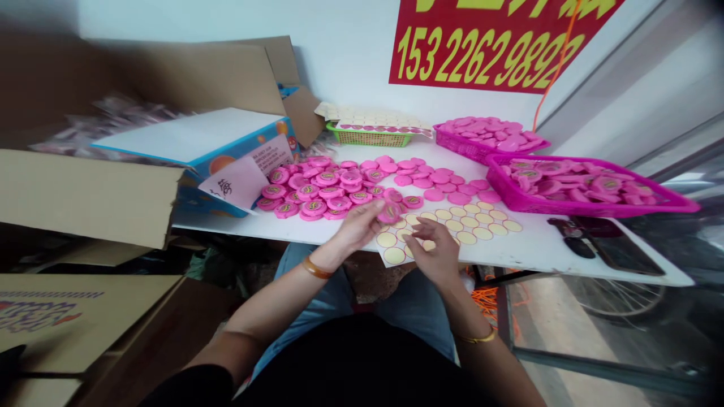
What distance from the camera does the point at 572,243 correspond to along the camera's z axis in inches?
14.39

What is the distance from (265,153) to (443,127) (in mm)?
596

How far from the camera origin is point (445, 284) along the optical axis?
0.287 metres

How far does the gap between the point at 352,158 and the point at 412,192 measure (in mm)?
276

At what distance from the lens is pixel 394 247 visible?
348mm

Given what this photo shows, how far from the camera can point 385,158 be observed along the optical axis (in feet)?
1.837

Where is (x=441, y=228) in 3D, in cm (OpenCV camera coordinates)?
(13.3, 6.1, 31.3)

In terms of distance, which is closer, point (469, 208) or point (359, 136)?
point (469, 208)

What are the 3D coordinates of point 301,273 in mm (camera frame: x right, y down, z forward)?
(-76, 112, 211)

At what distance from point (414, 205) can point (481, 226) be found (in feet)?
0.520

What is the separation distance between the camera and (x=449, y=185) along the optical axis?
494 mm

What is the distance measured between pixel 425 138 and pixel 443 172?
31.9 cm

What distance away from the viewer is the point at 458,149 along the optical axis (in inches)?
25.60

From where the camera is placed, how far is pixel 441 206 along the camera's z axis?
0.444m

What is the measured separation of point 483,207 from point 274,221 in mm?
497

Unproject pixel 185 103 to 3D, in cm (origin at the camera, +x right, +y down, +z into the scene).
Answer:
(-46.6, -33.8, 45.7)

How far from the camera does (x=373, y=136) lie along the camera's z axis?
627mm

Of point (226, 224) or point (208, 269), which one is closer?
point (226, 224)

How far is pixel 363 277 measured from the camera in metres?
0.957

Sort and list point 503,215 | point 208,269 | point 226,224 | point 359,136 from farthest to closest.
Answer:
point 208,269 > point 359,136 > point 503,215 > point 226,224

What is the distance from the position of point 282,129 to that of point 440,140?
21.99 inches

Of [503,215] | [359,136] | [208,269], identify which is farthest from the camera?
[208,269]

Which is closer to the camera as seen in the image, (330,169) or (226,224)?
(226,224)
